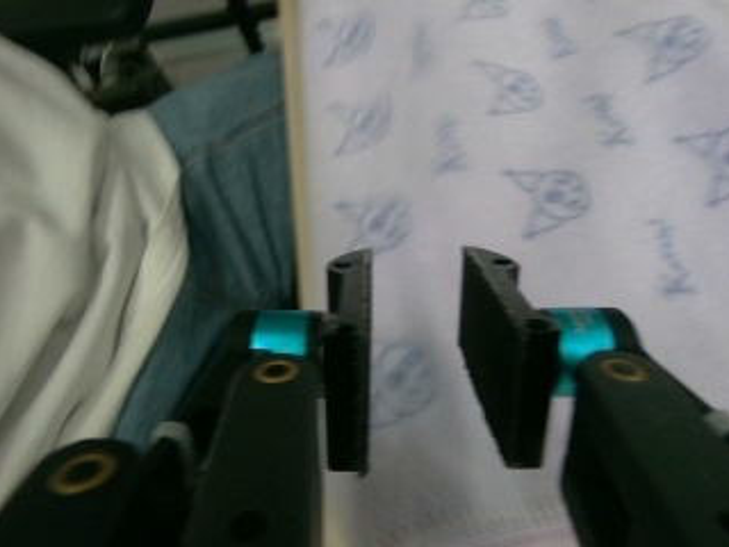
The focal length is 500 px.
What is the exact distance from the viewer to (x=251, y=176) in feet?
1.179

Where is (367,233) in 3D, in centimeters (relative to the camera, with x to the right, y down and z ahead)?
(0.1, -1.5, 18.6)

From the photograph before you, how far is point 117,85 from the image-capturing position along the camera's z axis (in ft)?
3.434

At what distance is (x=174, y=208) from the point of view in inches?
11.89

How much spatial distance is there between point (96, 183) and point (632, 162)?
0.866 feet

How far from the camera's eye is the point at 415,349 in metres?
0.160

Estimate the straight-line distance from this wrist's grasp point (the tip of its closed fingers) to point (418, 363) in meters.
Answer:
0.051

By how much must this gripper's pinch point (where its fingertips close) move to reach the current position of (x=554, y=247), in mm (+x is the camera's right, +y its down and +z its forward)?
(57, -16, 59)

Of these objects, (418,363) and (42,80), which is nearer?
(418,363)

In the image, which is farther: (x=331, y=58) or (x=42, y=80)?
(x=42, y=80)

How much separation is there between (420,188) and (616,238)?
2.85 inches

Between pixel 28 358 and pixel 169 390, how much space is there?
67 millimetres

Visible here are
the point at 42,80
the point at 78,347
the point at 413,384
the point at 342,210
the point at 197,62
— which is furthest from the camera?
the point at 197,62

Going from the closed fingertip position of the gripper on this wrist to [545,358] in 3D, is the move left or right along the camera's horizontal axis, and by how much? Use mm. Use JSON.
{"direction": "right", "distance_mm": 18}

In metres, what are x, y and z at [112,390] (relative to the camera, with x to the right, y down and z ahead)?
(-0.126, 0.059, 0.246)

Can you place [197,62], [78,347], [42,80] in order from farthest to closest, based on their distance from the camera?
[197,62] → [42,80] → [78,347]

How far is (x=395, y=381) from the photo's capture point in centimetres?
15.6

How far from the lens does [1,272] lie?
0.731 feet

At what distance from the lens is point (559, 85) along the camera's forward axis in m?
0.211

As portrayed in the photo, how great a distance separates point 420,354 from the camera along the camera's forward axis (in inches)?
6.27

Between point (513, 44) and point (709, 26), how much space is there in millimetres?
82

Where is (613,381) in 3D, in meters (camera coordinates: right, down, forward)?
(0.034, 0.015, 0.066)

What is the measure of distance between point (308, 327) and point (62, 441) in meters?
0.214

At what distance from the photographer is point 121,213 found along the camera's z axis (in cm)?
27.8

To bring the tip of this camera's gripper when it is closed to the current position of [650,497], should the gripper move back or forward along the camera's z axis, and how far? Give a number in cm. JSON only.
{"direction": "back", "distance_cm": 6.1}

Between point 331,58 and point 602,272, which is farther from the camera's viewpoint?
point 331,58

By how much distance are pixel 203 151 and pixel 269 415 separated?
0.332 meters
